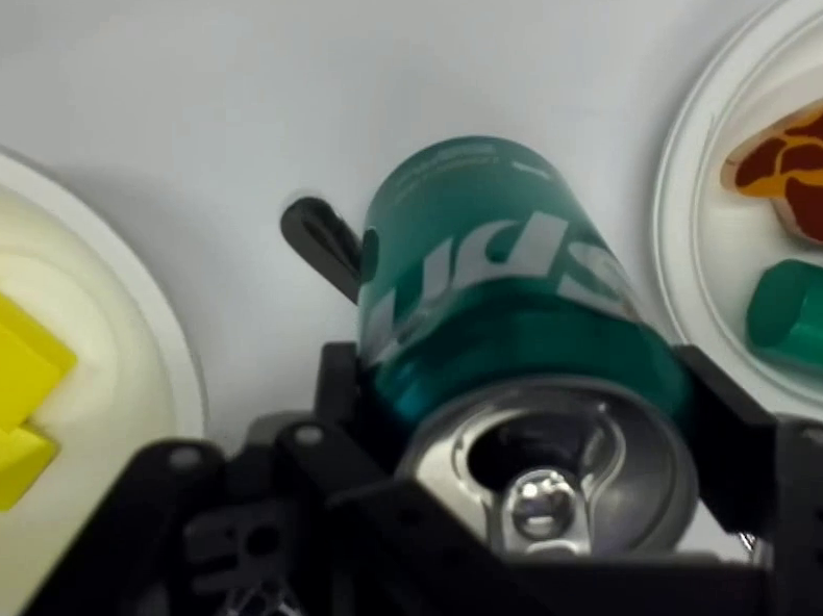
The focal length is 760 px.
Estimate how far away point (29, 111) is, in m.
0.23
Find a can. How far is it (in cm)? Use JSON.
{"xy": [523, 376], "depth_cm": 12.3}
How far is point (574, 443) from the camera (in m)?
0.13
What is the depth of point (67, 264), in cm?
23.3
